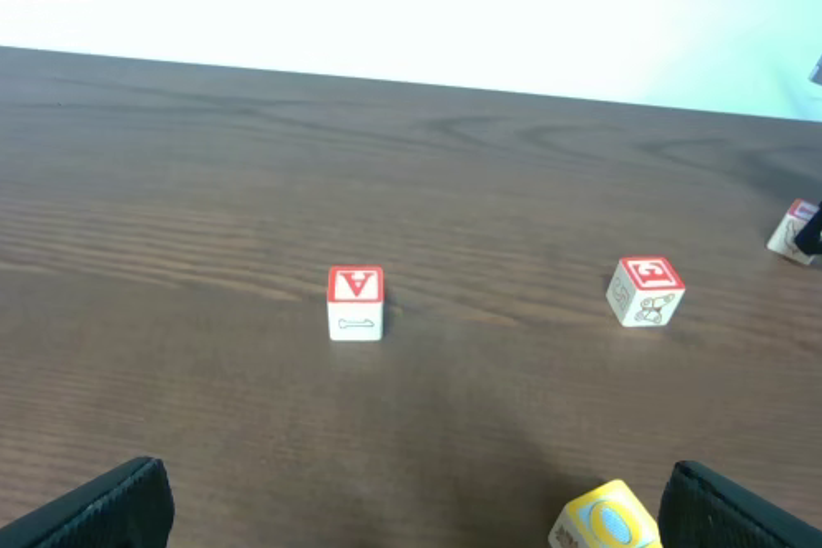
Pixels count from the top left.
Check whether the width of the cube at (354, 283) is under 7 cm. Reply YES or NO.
YES
